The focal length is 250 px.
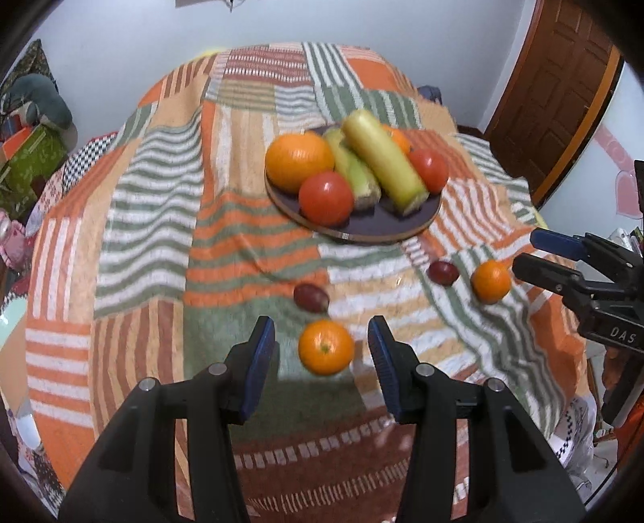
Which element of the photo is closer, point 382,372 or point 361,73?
point 382,372

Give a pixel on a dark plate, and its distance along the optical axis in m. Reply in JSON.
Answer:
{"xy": [374, 231], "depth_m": 0.210}

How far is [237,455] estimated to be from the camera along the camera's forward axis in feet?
0.331

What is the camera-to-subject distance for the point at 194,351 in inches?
5.30

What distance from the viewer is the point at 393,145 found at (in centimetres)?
20.8

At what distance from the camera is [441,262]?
7.33 inches

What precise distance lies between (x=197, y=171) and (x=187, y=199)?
5.0 centimetres

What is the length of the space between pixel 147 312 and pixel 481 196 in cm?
37.0

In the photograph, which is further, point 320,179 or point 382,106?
point 382,106

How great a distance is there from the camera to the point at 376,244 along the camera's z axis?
211mm

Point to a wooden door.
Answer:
(552,89)

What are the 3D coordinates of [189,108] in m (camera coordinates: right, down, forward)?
(-0.206, -0.234, 0.290)

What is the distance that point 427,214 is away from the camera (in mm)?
226

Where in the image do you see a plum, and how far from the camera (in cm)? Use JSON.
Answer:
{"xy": [311, 297], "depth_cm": 16.4}

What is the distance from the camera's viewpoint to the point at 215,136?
245 mm

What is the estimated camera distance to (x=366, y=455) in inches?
4.28

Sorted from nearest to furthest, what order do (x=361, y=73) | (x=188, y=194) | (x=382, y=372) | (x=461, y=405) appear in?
1. (x=461, y=405)
2. (x=382, y=372)
3. (x=188, y=194)
4. (x=361, y=73)

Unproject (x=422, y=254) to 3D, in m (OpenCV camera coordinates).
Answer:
(0.088, -0.005, 0.206)

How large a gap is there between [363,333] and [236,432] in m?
0.105

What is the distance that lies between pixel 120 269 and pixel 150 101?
366mm
